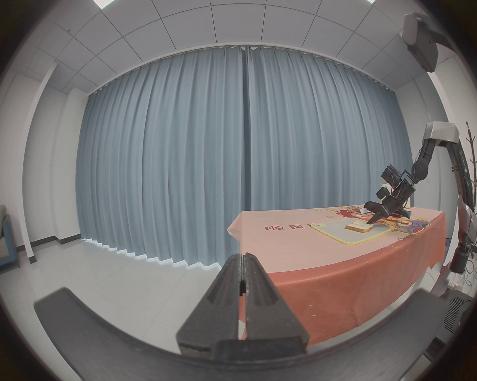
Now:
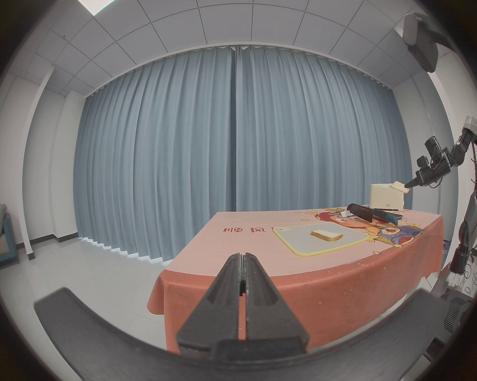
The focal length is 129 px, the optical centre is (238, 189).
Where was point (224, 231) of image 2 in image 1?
[266, 229]
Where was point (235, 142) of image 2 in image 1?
[249, 141]
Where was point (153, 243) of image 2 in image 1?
[163, 244]
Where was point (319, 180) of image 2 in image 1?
[329, 180]
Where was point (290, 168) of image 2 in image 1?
[302, 168]
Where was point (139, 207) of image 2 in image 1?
[148, 208]
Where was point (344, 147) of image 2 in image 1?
[352, 148]
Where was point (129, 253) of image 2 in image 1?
[136, 255]
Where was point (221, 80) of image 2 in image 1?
[233, 80]
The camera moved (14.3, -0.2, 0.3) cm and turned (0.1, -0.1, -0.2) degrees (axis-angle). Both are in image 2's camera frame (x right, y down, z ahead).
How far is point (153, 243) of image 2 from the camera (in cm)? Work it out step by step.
Same point in image 1: (163, 244)
Lens distortion: too large to triangulate
Depth by eye ≈ 132.8 cm
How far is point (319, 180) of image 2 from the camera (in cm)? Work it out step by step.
Same point in image 1: (329, 180)
Lens distortion: too large to triangulate
Depth by eye ≈ 123.8 cm
